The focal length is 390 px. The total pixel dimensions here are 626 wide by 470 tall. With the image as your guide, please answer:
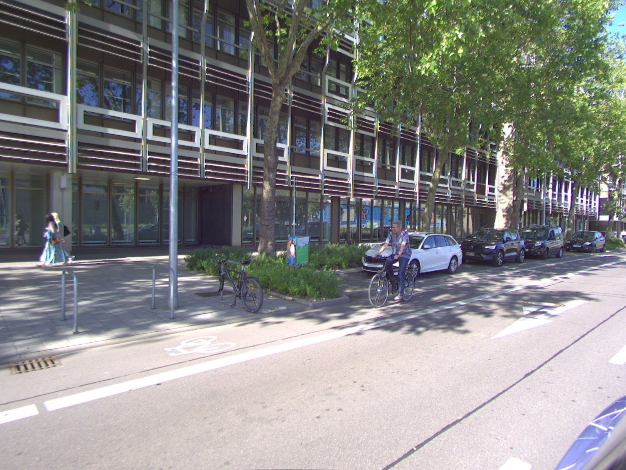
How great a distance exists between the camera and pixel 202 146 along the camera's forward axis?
16.4 meters

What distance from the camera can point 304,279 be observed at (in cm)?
882

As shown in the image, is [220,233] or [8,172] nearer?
[8,172]

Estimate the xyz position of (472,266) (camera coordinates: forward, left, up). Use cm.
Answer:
(1642, -654, -124)

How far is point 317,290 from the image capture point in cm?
891

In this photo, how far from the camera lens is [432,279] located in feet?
42.0

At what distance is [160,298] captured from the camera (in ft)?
26.3

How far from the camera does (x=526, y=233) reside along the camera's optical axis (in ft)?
76.8

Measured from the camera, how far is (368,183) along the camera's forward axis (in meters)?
24.4

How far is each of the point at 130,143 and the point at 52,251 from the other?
15.9 feet

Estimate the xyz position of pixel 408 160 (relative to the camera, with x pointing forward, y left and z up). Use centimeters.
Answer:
(3066, -738, 560)

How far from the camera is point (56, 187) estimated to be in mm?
13876

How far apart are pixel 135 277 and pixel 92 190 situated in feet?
42.1

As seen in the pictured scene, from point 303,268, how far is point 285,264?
541mm

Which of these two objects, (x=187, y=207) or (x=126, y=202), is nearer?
(x=126, y=202)

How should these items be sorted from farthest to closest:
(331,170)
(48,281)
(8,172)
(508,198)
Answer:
(508,198) > (331,170) > (8,172) > (48,281)

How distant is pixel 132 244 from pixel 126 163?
15.5ft

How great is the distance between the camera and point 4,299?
7299 millimetres

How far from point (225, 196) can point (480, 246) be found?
11917mm

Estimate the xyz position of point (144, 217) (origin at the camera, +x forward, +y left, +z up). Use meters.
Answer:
(23.72, 10.55, 1.06)

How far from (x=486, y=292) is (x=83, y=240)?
1649 centimetres

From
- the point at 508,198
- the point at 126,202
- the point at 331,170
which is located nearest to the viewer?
the point at 126,202

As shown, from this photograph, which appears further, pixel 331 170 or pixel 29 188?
pixel 331 170
